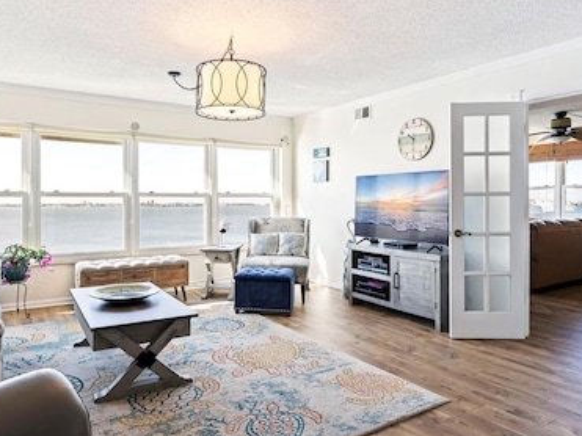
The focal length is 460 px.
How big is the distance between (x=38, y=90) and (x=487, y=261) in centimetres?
479

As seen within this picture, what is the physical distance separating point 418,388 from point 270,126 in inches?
177

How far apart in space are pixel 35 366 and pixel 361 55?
3444 millimetres

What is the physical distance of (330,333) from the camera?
4.05m

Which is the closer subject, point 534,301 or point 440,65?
point 440,65

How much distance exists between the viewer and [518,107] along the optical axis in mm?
3909

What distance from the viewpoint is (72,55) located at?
148 inches

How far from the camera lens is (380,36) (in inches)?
137

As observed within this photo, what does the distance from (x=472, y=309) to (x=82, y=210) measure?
423 centimetres

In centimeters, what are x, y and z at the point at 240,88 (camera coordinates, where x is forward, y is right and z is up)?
(306, -34, 87)

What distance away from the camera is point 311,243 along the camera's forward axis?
6512 mm

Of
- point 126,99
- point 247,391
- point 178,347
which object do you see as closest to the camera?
point 247,391

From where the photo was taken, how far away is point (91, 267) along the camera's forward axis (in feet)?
15.7

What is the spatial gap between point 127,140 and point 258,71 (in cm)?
298

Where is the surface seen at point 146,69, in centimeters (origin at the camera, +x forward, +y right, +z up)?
(418, -135, 138)

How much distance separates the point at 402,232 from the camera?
16.0 feet

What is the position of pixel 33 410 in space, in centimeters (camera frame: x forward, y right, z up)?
(128, -72, -53)

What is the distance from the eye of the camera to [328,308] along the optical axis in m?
4.98

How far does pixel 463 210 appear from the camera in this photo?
13.1 feet

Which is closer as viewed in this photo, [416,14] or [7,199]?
[416,14]

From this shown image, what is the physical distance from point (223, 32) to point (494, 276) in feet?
9.63

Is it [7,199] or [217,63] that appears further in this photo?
[7,199]

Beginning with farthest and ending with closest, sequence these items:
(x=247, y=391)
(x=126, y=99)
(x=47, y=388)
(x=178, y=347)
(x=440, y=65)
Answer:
(x=126, y=99)
(x=440, y=65)
(x=178, y=347)
(x=247, y=391)
(x=47, y=388)
